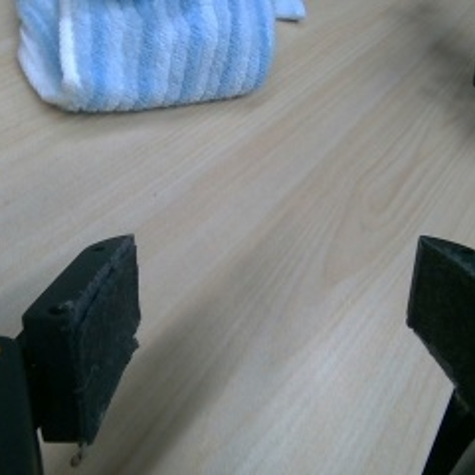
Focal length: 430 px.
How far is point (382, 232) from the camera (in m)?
0.204
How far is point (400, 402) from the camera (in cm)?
16.7
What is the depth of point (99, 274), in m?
0.081
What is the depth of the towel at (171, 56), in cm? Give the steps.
True size ~ 10.5 cm
Edges: (18, 56), (272, 56)
Size in the image = 272 - 18 = 254 px
Depth = focal length * true size / size in the image = 430 * 10.5 / 254 = 17.8 cm
